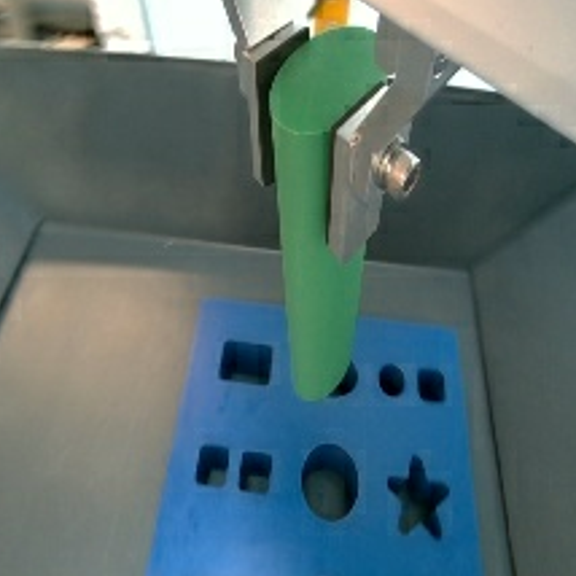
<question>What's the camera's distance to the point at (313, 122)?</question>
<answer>12.0cm.</answer>
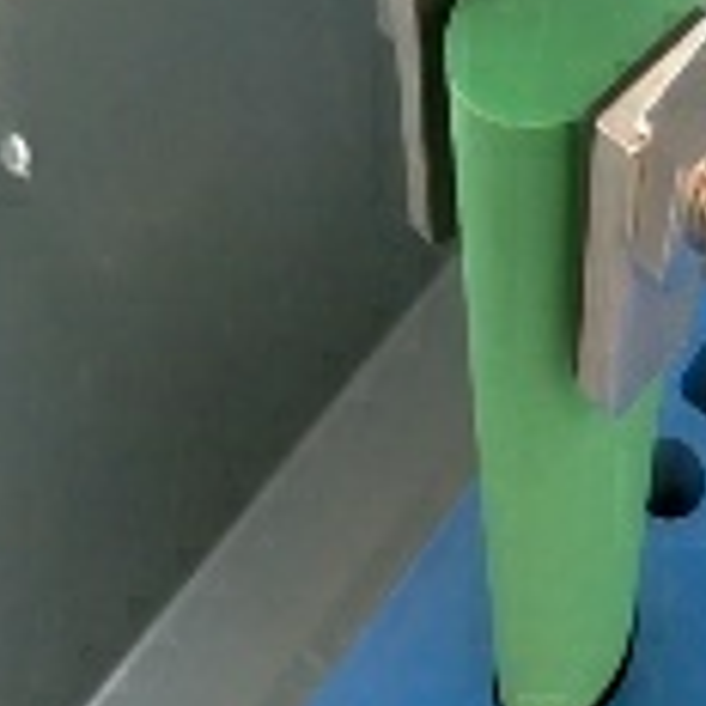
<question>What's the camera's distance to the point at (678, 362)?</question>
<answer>28.3cm.</answer>
